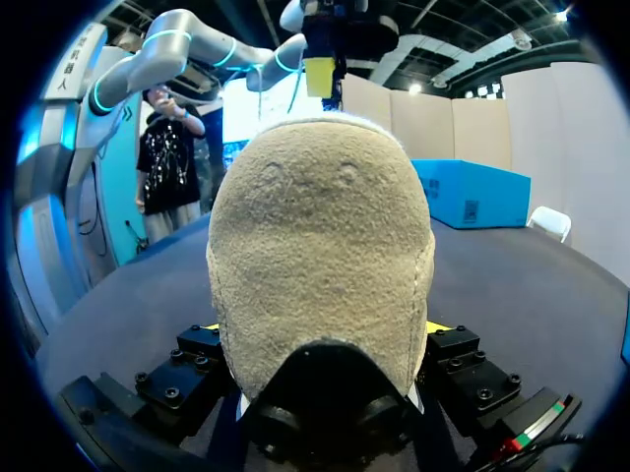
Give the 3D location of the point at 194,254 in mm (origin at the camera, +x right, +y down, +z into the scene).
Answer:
(-216, 20, 282)

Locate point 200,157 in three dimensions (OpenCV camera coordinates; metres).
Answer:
(-1.478, -0.967, 1.906)

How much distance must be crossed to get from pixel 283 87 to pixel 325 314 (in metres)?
2.008

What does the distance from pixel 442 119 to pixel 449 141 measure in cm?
29.3

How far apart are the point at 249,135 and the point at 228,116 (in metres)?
0.294

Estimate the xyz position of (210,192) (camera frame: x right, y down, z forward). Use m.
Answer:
(-1.355, -0.567, 2.040)

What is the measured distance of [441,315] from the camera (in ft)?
0.487

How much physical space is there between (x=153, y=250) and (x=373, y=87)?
2.390m

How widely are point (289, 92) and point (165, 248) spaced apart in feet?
5.800

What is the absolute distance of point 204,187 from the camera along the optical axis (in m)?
2.020

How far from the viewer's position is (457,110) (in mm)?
1810

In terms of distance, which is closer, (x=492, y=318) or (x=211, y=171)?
(x=492, y=318)

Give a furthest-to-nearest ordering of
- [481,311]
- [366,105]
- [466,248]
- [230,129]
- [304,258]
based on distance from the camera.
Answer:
[366,105] → [230,129] → [466,248] → [481,311] → [304,258]

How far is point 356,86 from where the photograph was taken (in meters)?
1.645

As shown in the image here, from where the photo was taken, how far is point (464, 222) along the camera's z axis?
361 millimetres

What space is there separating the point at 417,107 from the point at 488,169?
2.264m

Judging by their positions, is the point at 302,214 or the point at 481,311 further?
the point at 481,311

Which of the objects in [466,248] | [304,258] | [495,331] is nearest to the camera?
[304,258]

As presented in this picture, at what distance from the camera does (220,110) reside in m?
1.757

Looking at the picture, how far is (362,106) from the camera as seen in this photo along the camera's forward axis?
1.744 metres

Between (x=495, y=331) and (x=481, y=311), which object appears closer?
(x=495, y=331)

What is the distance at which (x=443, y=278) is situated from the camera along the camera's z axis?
0.201 meters

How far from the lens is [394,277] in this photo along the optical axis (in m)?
0.052
